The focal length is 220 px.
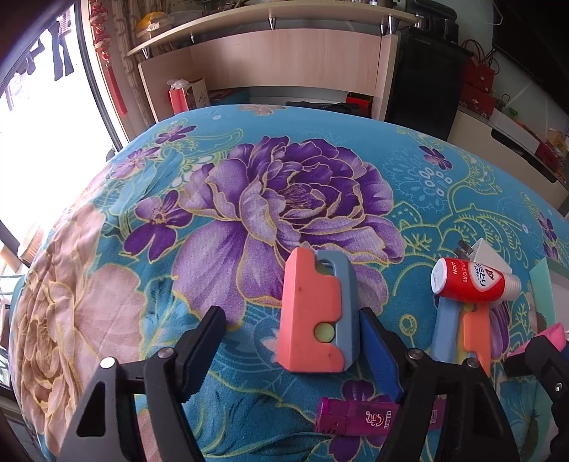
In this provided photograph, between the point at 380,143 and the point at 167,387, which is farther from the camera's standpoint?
the point at 380,143

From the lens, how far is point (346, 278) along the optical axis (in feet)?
0.371

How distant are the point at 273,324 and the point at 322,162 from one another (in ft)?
0.522

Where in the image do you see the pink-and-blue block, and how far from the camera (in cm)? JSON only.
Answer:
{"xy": [317, 313], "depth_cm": 10.3}

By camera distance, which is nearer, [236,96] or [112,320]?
[112,320]

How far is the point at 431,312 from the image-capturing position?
11.8cm

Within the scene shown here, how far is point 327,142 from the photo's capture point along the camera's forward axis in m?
0.223

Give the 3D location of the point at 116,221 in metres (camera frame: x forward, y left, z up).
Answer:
(0.156, 0.160, 0.027)

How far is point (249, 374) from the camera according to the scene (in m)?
0.103

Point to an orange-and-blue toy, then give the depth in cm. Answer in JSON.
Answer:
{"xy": [459, 331], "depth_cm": 9.5}

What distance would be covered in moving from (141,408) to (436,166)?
344 millimetres

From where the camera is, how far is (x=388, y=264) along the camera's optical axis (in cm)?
13.8

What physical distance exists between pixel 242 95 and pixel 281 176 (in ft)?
4.854

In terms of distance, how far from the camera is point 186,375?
6.4 centimetres

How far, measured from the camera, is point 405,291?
12.7cm

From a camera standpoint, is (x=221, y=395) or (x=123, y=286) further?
(x=123, y=286)

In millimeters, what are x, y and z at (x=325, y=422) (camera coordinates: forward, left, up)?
(79, -17, -81)

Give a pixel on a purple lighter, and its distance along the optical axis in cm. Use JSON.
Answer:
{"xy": [356, 416], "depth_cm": 7.9}

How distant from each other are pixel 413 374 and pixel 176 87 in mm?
1366

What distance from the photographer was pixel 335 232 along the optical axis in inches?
6.09
